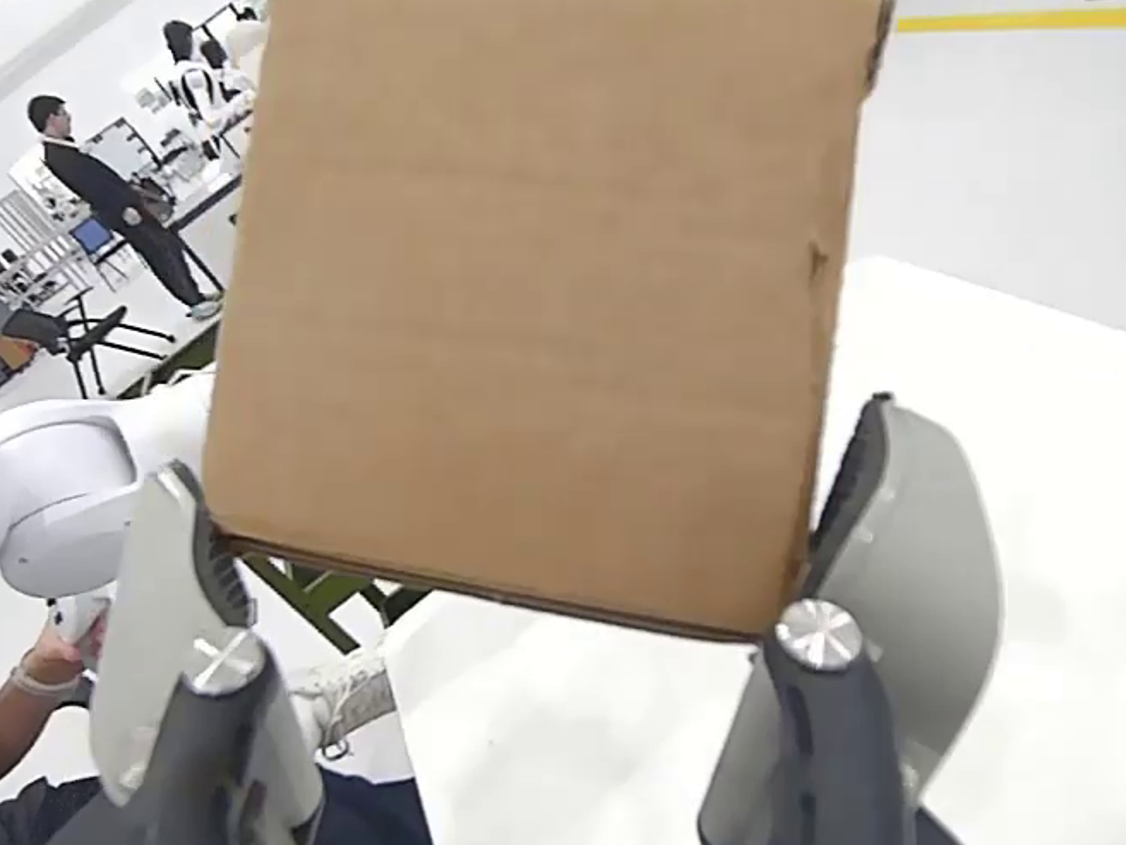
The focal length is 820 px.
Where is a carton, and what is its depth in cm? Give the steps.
Position in the image: (535, 280)
Endpoints: (242, 219), (838, 315)
Apparent size = √((838 - 242)² + (315 - 219)²) = 604 px
True size ≈ 7.5 cm
Depth = focal length × true size / apparent size = 820 × 7.5 / 604 = 10.2 cm
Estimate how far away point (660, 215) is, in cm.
9.6
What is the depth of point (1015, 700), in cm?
42.4
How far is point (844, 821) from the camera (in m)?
0.068
